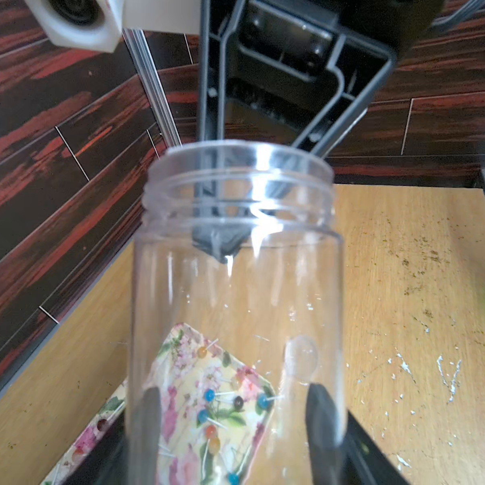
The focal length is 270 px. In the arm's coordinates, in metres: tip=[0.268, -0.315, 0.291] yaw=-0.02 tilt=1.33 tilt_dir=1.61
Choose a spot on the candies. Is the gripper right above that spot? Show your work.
Candies: pixel (209, 394)
Going straight down, the gripper lands at: (229, 399)
Error right in the picture ~ 0.005 m (measured in the arm's xy plane; from this camera angle, the point appears left of the landing spot)
Error up in the picture ~ -0.015 m
Picture right, in the arm's axes = (cos(yaw), sin(yaw)) = (cos(-0.02), sin(-0.02)) = (1.000, -0.020)
Picture up, in the arm's axes = (-sin(yaw), cos(yaw)) = (0.020, 1.000)
Move = error right * picture right + error up * picture up = 0.005 * (1.000, -0.020) + (-0.015) * (0.020, 1.000) = (0.005, -0.015) m
Goal = tip + move = (0.268, -0.315) + (0.005, -0.015) = (0.273, -0.330) m
Distance to move = sqrt(0.005**2 + (-0.015)**2) = 0.016 m
Lined up (within 0.02 m)? 0.016 < 0.02, so yes
